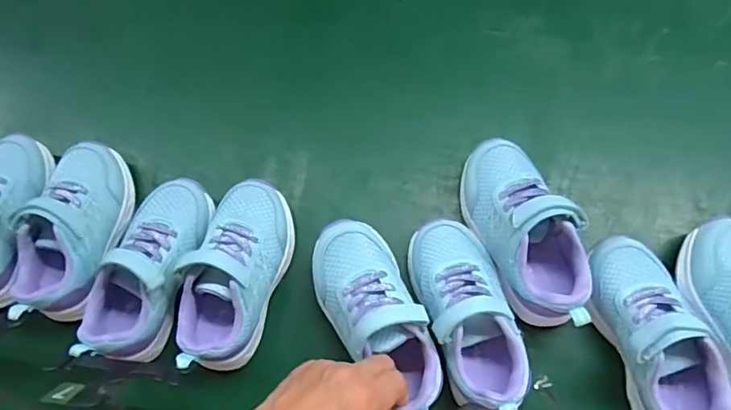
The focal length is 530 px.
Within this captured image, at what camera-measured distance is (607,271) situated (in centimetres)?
42.9

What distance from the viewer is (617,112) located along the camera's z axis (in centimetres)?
51.0

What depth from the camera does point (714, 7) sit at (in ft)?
1.760

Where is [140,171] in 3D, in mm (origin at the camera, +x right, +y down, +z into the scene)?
(-222, -33, 519)

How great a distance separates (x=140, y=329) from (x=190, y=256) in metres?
0.075

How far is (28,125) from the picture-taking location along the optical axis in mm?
545

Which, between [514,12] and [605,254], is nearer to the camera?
[605,254]

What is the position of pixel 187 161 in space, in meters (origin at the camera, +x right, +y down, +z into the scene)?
(-0.177, -0.043, 0.521)

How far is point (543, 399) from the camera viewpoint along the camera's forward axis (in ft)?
1.431

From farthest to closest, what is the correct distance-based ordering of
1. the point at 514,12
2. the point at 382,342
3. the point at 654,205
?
the point at 514,12 → the point at 654,205 → the point at 382,342

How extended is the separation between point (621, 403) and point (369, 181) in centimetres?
28.7

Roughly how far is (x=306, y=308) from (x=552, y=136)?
28.3 cm

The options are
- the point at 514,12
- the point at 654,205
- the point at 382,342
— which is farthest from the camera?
the point at 514,12

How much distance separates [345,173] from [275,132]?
0.284 feet

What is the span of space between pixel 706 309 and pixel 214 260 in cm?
39.2

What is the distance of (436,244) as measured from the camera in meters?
0.443

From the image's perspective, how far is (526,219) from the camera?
0.410 m

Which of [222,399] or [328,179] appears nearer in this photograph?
[222,399]

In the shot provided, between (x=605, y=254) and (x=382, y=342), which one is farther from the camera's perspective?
(x=605, y=254)

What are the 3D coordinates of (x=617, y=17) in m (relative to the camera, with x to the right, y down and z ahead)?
(0.257, -0.191, 0.536)

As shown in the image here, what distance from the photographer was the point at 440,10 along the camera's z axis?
56.0cm

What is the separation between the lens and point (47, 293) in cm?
43.9

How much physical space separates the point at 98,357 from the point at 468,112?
0.389 metres
